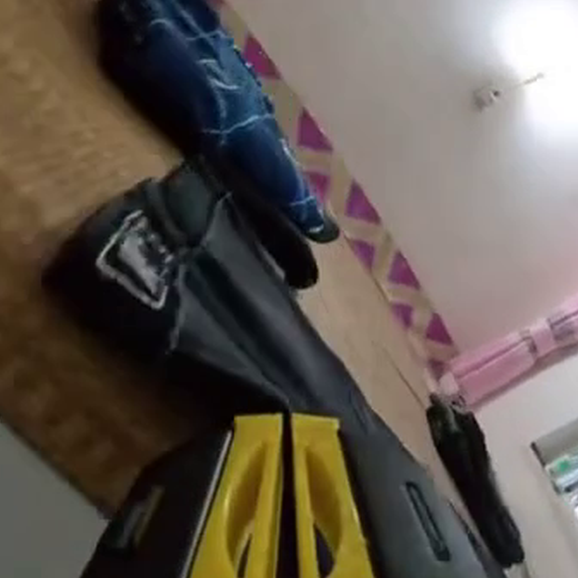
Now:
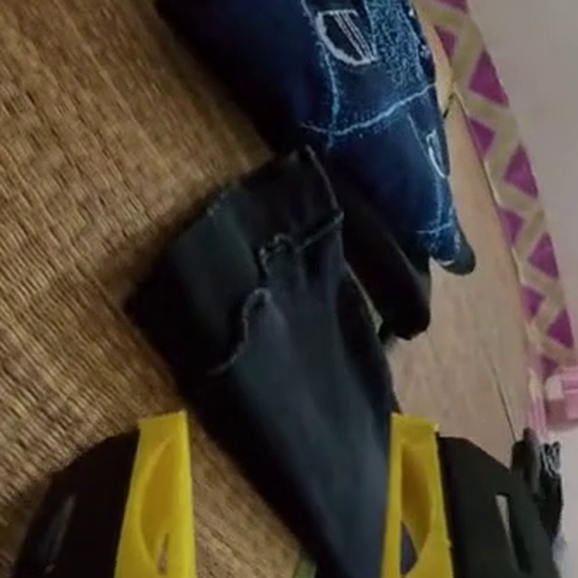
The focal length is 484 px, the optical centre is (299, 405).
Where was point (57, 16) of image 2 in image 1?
[58, 60]
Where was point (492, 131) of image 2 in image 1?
[327, 176]
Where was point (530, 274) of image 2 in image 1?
[395, 290]
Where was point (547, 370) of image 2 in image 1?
[438, 370]
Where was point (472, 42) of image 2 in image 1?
[290, 103]
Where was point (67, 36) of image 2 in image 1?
[67, 72]
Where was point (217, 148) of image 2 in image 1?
[155, 147]
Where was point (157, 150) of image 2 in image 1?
[128, 138]
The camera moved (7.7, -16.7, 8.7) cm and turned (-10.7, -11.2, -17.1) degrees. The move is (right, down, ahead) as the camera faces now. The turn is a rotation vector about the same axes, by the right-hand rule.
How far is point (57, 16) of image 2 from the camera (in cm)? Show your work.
Same point in image 1: (58, 60)
Lens distortion: too large to triangulate
Depth ≈ 16.8 cm
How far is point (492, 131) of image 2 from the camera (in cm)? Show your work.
Same point in image 1: (327, 176)
Lens distortion: too large to triangulate
Depth ≈ 173.4 cm
